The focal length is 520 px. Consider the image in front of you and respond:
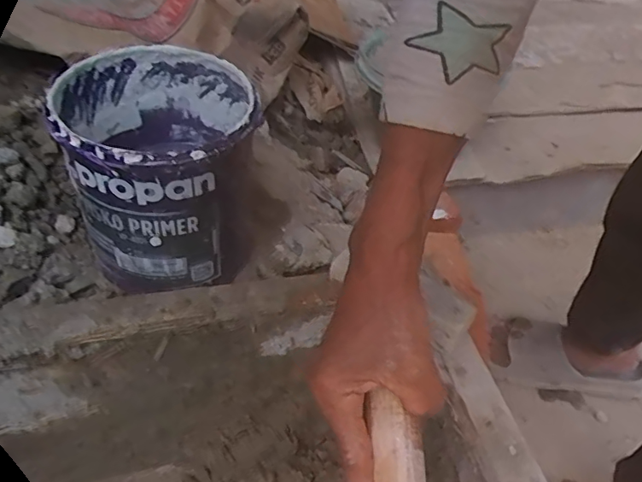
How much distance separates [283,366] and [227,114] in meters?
0.288

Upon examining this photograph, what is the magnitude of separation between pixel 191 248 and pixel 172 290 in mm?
60

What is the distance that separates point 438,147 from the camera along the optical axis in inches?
12.24

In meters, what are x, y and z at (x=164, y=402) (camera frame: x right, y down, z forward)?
(-0.178, 0.184, 0.588)

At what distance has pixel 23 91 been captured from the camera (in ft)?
2.200

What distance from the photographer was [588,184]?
1.070 metres

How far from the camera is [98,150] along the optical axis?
40.3 cm

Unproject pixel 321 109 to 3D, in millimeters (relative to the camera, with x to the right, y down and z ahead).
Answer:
(1, -253, 996)

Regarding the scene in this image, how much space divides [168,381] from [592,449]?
24.09 inches

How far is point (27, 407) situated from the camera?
523mm

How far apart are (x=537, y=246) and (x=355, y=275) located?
2.842 feet

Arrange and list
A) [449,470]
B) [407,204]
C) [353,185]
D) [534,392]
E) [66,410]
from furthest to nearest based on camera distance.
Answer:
[353,185], [534,392], [66,410], [449,470], [407,204]

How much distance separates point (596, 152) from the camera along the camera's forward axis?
1.055 m

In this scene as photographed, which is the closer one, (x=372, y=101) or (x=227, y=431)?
(x=227, y=431)

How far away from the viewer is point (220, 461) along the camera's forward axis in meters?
0.648

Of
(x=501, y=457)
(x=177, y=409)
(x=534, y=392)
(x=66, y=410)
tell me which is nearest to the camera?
(x=501, y=457)

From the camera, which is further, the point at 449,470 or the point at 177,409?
the point at 177,409

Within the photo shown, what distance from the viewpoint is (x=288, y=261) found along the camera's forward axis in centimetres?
61.9

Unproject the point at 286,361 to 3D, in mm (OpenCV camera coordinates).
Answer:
(-39, 136, 587)

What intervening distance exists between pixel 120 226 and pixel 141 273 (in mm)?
63

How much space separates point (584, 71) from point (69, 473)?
1.317 metres

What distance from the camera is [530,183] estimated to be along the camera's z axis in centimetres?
100.8
